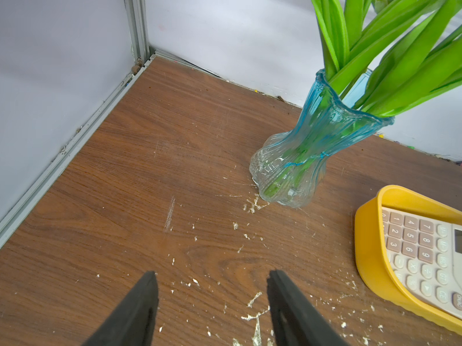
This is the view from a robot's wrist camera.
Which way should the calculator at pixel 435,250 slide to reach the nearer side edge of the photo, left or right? right
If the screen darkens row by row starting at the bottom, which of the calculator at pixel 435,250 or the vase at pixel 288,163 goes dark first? the calculator
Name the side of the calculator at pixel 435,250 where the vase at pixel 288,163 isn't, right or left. right
